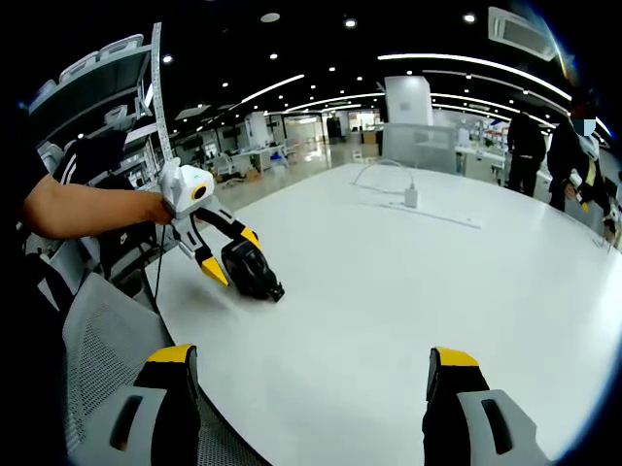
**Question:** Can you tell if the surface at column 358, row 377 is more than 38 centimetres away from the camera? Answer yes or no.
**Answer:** no

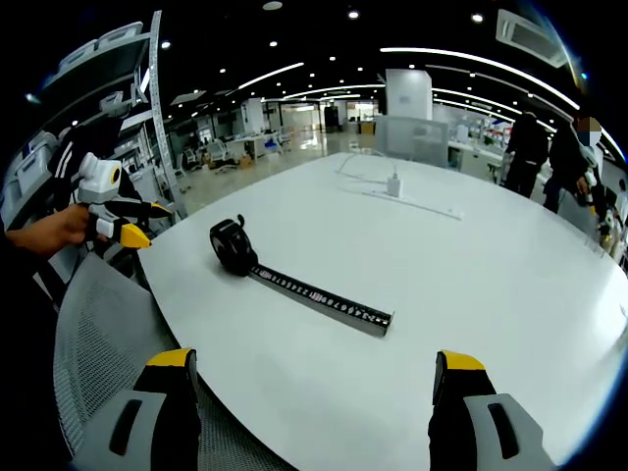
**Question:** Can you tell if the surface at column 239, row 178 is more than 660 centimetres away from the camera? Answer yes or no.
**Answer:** no

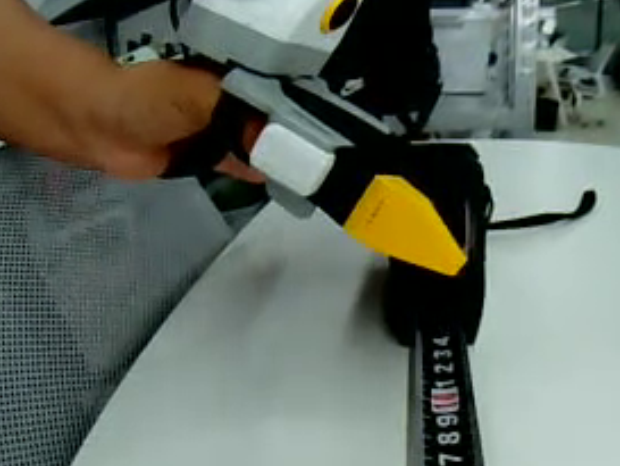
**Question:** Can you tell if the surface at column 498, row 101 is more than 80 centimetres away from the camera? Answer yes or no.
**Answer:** yes

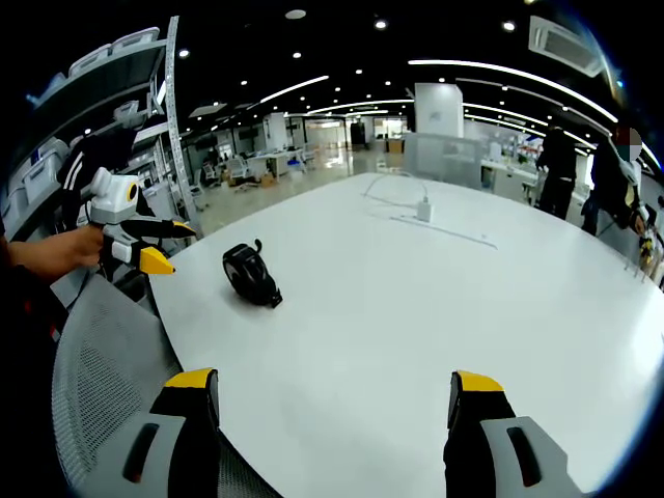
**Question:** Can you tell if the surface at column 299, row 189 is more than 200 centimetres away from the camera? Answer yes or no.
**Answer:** yes

